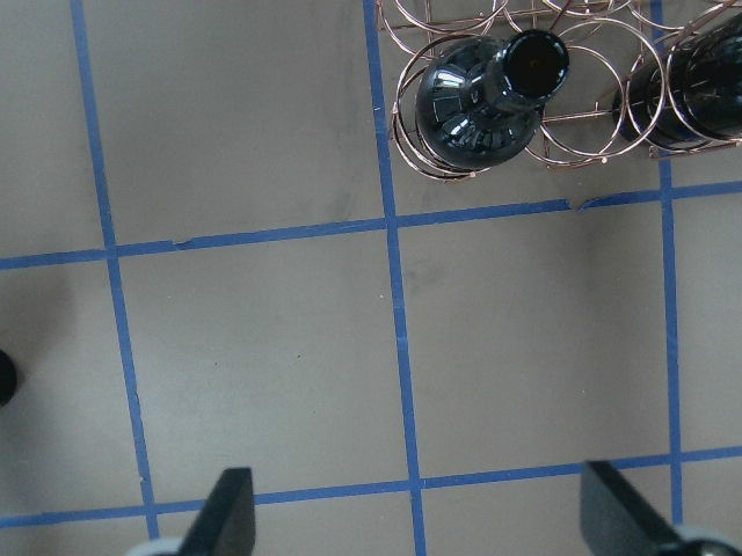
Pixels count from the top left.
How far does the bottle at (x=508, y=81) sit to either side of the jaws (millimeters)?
Right 40 mm.
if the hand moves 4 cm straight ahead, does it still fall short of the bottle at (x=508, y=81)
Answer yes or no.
Yes.
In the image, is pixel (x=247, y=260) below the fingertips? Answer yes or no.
No.
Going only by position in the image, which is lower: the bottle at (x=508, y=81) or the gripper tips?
The gripper tips.
